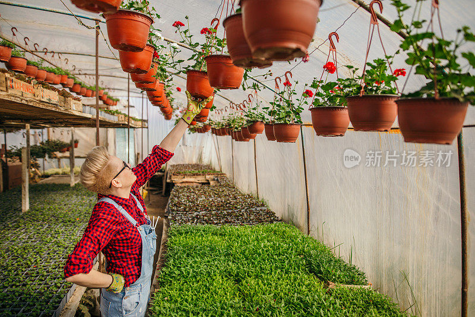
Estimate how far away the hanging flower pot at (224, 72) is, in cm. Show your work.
Edges: (207, 71), (244, 71)
Physical span ≈ 23.3 cm
Apparent span = 244 - 207 = 37 px
Focal length ≈ 290 px
Depth = focal length · physical span / apparent span = 290 · 23.3 / 37 = 182.6 cm
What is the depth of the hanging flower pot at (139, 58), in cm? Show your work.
Edges: (119, 57), (153, 57)
Physical span ≈ 25.4 cm
Apparent span = 153 - 119 = 34 px
Depth = focal length · physical span / apparent span = 290 · 25.4 / 34 = 216.6 cm
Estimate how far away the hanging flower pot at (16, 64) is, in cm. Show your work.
Edges: (5, 63), (26, 67)
Physical span ≈ 31.2 cm
Apparent span = √((26 - 5)² + (67 - 63)²) = 21 px
Depth = focal length · physical span / apparent span = 290 · 31.2 / 21 = 430.9 cm
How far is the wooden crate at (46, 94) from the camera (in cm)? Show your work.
Edges: (33, 90), (59, 98)
Physical span ≈ 33.2 cm
Apparent span = √((59 - 33)² + (98 - 90)²) = 27 px
Depth = focal length · physical span / apparent span = 290 · 33.2 / 27 = 356.6 cm
